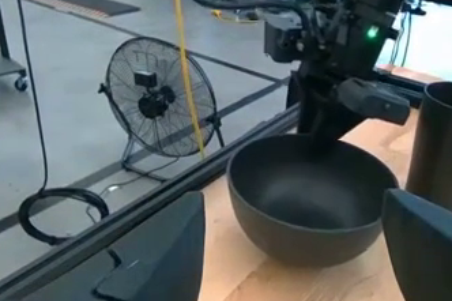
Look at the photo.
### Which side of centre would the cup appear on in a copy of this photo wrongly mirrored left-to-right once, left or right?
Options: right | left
left

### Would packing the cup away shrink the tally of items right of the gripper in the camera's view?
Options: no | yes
yes

